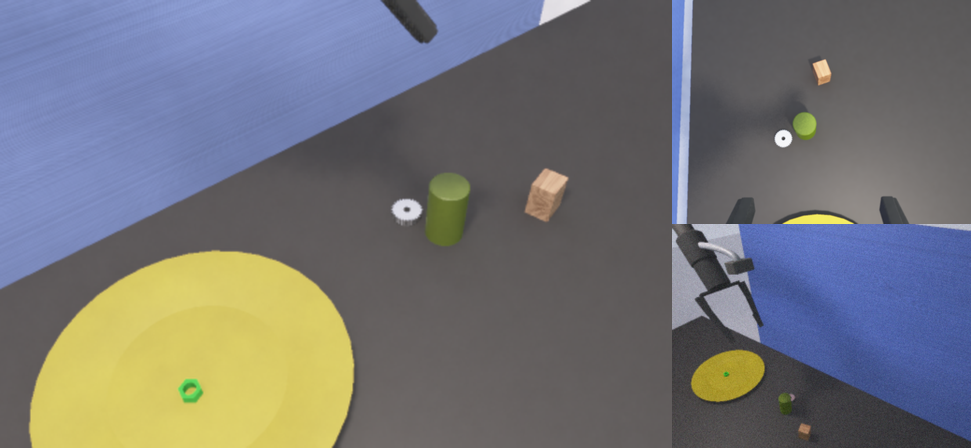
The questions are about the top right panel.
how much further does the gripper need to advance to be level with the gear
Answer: ~24.7 centimetres
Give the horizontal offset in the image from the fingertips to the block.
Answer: 0.8 centimetres right
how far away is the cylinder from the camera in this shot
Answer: ~37.0 centimetres
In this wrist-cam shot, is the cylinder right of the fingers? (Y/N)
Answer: N
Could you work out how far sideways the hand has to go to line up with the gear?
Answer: 6.3 centimetres left
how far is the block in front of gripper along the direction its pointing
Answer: ~29.2 centimetres
